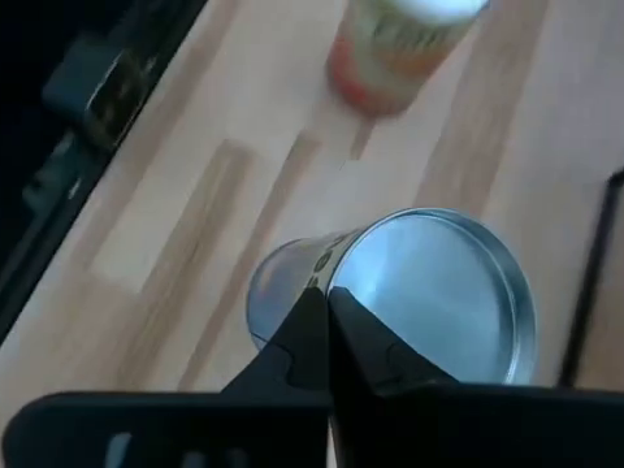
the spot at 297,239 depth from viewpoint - 10.0 inches
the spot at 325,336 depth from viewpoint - 3.0 inches
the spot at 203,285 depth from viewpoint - 9.3 inches
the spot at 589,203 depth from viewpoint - 11.7 inches
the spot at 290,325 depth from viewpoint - 3.2 inches
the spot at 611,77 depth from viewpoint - 12.8 inches
